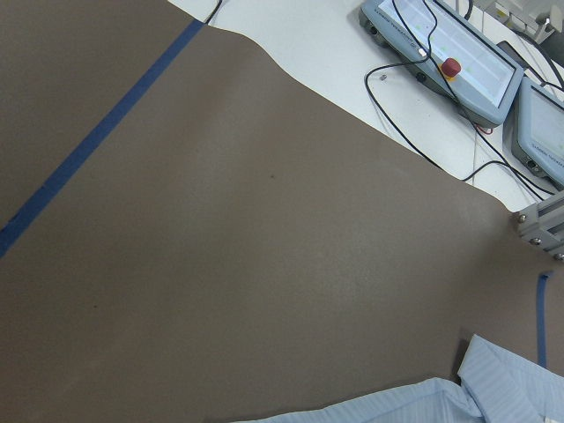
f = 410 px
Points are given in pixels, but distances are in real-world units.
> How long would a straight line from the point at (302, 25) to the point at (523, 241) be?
42.8 centimetres
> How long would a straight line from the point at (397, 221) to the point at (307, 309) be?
12.5 centimetres
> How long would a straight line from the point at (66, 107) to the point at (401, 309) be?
28.1 centimetres
